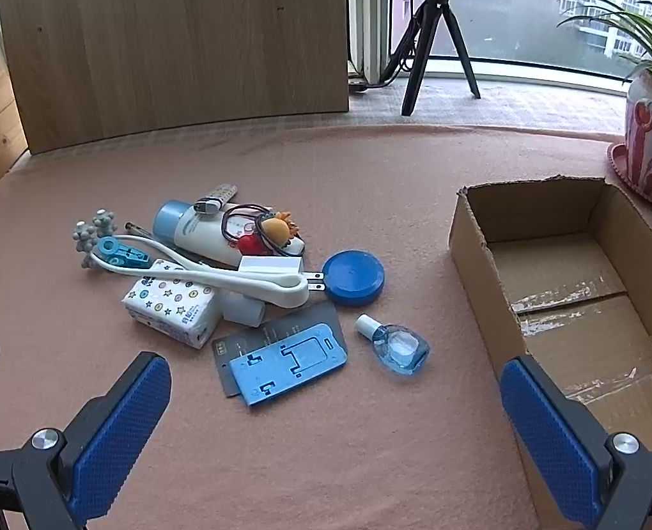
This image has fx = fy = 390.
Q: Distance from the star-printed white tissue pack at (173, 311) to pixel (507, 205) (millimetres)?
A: 267 mm.
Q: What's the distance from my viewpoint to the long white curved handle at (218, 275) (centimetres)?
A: 27.2 cm.
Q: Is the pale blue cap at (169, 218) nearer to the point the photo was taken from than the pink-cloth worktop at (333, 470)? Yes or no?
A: No.
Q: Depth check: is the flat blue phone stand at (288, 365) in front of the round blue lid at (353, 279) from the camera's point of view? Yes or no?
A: Yes.
